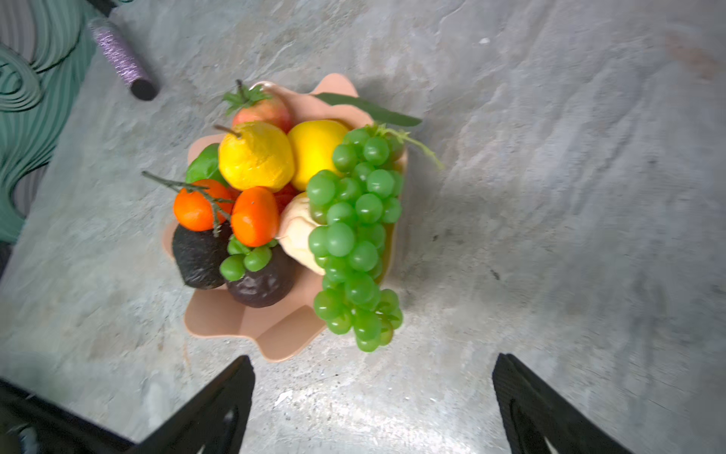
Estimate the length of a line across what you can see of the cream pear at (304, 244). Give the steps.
True size ≈ 6.0 cm
Edge pixels: (286, 206), (318, 274)
Apparent size = √((318 − 286)² + (274 − 206)²) = 75 px
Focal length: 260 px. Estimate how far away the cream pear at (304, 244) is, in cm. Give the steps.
Depth = focal length × true size / apparent size = 260 × 6.0 / 75 = 20.8 cm
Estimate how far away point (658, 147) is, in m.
0.209
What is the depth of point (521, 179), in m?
0.235
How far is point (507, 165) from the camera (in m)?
0.241
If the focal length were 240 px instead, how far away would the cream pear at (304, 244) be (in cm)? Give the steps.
Depth = focal length × true size / apparent size = 240 × 6.0 / 75 = 19.2 cm
